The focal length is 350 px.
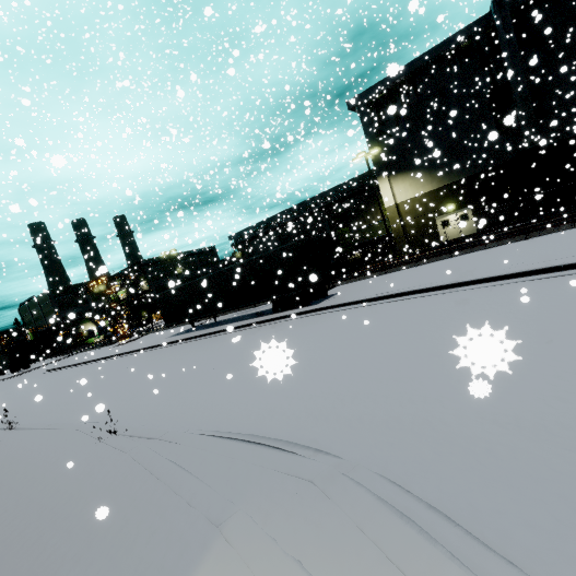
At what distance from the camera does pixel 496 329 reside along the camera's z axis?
7745 mm

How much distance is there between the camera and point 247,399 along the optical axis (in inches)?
325

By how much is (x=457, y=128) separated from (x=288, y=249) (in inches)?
870

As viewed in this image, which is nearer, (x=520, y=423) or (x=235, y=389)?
(x=520, y=423)

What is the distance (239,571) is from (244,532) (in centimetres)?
44

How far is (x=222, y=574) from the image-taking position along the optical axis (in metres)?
2.98

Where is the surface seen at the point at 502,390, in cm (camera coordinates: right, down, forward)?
(314, 153, 520)

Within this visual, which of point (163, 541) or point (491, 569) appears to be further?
point (163, 541)

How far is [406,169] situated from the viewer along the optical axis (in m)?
34.5

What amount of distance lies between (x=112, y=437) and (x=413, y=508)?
688 centimetres

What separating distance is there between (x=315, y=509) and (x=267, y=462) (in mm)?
1230

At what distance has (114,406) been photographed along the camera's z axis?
470 inches

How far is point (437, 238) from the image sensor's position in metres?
34.3

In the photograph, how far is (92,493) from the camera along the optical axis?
5.30m

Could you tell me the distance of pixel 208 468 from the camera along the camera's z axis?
4.95 meters

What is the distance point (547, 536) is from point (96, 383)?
20.3 meters

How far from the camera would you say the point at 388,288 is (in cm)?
1682

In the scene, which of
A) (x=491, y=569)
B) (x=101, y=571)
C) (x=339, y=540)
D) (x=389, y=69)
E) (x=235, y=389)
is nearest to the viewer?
(x=491, y=569)

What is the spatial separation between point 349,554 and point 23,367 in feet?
244

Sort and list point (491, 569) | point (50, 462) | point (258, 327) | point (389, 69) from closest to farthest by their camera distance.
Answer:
1. point (491, 569)
2. point (389, 69)
3. point (50, 462)
4. point (258, 327)

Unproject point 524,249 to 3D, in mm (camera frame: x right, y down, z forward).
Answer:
(9860, -1532, 15253)

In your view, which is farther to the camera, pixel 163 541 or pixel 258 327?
pixel 258 327

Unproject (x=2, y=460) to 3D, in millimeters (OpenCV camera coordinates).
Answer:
(-7569, 4593, 8669)
